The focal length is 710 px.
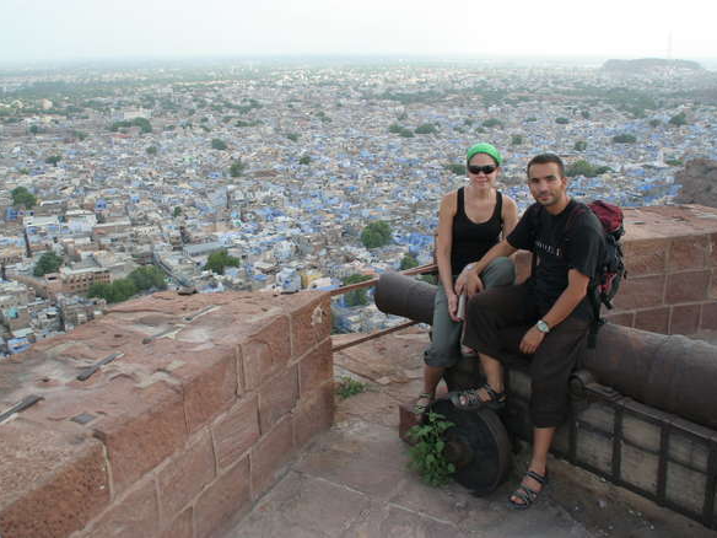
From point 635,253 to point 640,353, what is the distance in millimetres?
1526

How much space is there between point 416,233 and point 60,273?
13451 mm

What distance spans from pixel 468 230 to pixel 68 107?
270 feet

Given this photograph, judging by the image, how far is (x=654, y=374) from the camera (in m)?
2.04

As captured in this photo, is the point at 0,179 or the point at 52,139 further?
the point at 52,139

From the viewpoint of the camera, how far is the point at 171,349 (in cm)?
225

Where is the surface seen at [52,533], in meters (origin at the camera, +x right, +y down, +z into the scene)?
(-0.69, 0.59, 1.59)

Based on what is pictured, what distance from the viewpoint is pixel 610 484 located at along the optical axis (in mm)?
2351

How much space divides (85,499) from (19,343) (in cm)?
1807

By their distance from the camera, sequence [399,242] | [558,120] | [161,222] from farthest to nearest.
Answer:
[558,120] → [161,222] → [399,242]

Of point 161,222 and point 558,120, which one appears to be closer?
point 161,222

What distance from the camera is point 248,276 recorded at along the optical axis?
910 inches

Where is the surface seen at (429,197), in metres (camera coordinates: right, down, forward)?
(3.61, -3.67, 36.05)

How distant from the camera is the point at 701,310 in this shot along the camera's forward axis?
12.4ft

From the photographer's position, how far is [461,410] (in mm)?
2412

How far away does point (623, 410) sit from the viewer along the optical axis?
210 cm

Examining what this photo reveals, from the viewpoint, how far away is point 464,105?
241ft

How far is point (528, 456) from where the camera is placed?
101 inches

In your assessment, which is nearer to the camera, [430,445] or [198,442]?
[198,442]

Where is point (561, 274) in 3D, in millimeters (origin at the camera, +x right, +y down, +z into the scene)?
(649, 18, 2248)

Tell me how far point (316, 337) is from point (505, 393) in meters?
0.75

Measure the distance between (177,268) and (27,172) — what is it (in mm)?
28404

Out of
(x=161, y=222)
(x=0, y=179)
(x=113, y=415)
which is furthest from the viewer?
(x=0, y=179)
